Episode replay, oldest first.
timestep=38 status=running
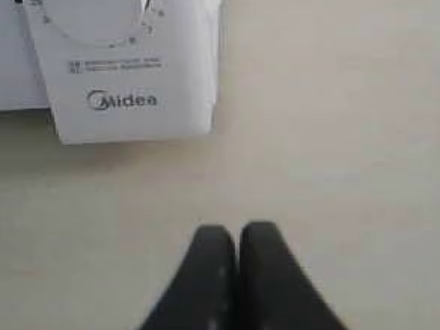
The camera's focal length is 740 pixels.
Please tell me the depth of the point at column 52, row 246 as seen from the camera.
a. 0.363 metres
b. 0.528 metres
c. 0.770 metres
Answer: a.
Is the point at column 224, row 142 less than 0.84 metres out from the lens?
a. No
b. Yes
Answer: b.
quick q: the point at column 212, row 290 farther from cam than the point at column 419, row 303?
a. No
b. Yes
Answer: a.
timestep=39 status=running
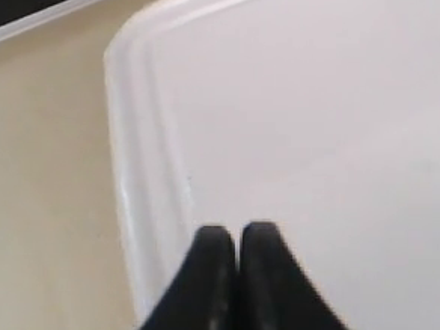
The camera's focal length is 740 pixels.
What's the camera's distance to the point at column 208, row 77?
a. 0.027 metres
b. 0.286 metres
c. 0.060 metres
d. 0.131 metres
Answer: b.
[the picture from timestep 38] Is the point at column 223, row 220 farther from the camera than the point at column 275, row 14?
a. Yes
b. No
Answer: b.
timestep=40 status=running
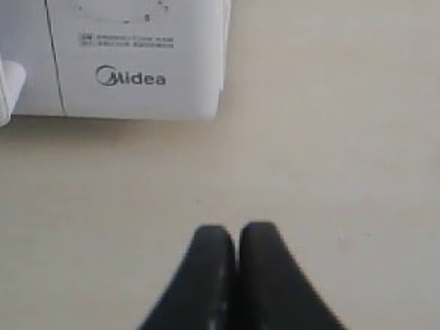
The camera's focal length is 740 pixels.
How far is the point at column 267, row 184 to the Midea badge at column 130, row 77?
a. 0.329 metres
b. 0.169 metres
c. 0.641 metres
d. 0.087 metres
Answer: d.
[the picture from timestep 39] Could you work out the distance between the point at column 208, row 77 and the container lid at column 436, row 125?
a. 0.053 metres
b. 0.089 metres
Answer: b.
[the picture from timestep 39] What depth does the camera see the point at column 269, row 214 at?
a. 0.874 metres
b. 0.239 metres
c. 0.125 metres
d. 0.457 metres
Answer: b.
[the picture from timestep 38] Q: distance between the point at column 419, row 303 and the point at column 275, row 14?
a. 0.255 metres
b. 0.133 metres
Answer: a.
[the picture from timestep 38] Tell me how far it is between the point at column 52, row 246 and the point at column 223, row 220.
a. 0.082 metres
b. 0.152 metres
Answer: a.
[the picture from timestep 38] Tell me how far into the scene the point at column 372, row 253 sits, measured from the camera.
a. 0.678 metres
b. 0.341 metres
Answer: b.
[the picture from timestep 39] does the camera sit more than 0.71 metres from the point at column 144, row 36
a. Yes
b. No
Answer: b.
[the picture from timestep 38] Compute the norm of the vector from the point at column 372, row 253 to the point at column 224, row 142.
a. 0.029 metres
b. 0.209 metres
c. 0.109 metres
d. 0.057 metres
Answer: c.
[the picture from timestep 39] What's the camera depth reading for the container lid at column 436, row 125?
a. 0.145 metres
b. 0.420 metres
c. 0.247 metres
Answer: c.
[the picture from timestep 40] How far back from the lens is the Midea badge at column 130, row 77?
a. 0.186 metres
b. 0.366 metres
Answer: b.
